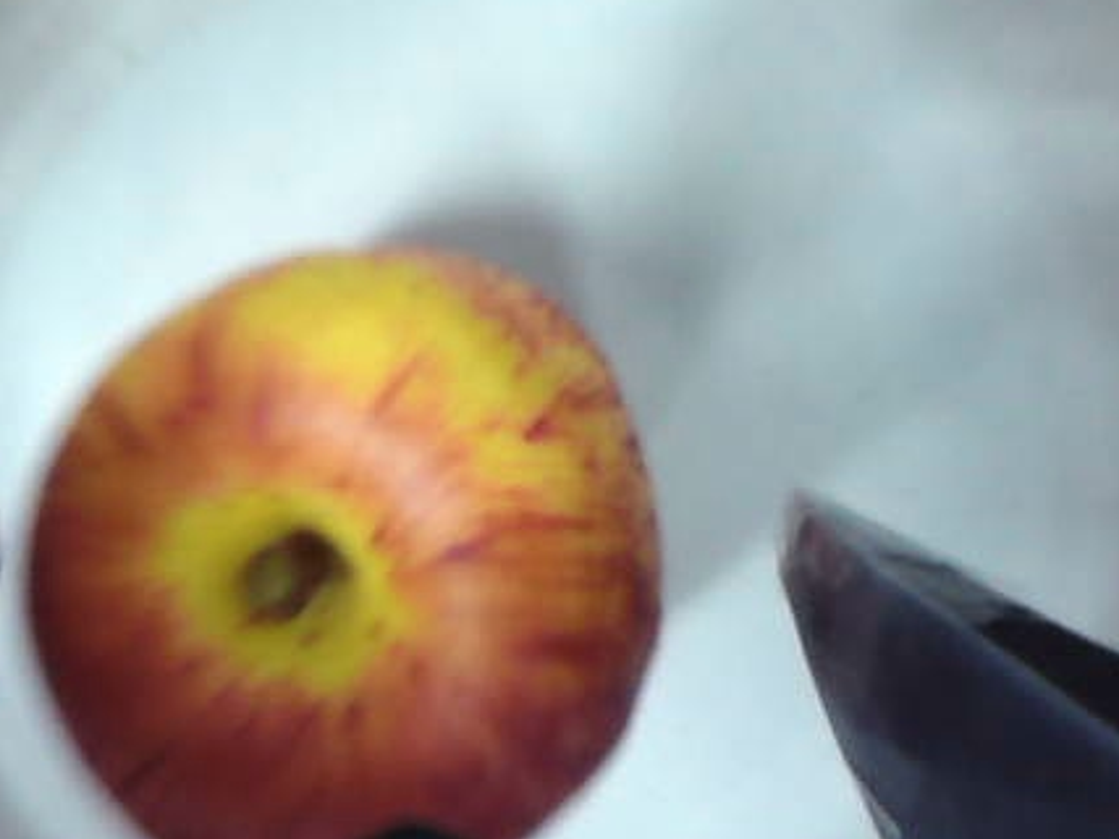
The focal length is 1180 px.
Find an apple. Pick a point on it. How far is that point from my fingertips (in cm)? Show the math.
Where the fingertips would meet: at (394, 523), depth: about 13.4 cm
Apple: at (349, 549), depth: about 10.9 cm
Ahead = object depth - fingertip depth = 10.9 - 13.4 = -2.5 cm
Right of the fingertips: about -0.4 cm
Down from the fingertips: about -0.2 cm
Total distance = sqrt(ahead^2 + right^2 + down^2) = sqrt((-2.5)^2 + (-0.4)^2 + (-0.2)^2) = 2.5 cm
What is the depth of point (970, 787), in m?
0.100
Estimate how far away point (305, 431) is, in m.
0.107
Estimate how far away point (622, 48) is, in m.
0.167
